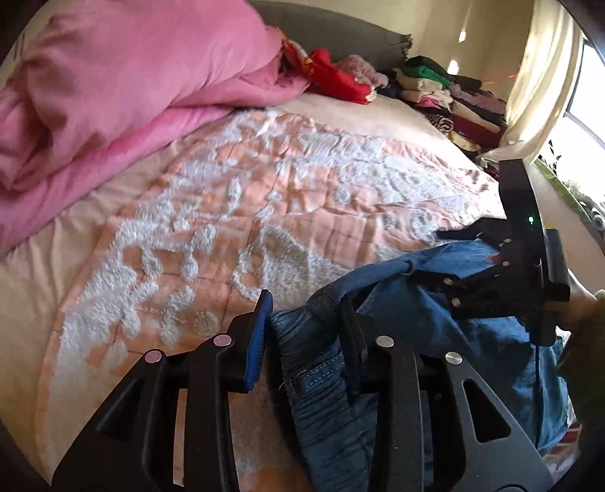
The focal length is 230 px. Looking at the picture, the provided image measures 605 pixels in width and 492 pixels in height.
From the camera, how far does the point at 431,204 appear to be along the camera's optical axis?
1.060ft

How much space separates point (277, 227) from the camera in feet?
0.666

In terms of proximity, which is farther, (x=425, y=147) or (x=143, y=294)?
(x=425, y=147)

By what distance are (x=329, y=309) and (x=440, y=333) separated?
0.127 m

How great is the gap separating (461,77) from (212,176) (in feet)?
6.631

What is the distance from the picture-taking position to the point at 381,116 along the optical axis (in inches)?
29.45

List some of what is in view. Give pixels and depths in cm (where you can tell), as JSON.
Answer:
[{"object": "blue jeans", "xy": [416, 302], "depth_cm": 18.2}, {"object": "bed", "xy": [30, 287]}, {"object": "pink duvet", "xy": [113, 94]}, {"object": "headboard", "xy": [333, 30]}, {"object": "peach-and-white bedspread", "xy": [264, 181], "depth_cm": 25.5}]

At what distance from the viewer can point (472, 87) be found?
1134 mm

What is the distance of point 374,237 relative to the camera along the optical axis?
0.237 metres

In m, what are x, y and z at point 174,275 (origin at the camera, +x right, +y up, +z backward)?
(-0.101, -0.026, -0.164)

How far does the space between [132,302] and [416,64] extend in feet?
6.521

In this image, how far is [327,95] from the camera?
2.588 ft

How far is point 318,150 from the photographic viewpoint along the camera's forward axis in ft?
1.146

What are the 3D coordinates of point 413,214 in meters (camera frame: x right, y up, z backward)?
(0.150, 0.038, -0.288)

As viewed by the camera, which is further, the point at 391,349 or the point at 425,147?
the point at 425,147

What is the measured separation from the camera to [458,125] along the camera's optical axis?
49.46 inches

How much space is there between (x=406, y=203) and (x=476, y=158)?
5.176 feet

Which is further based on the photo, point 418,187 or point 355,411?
point 418,187
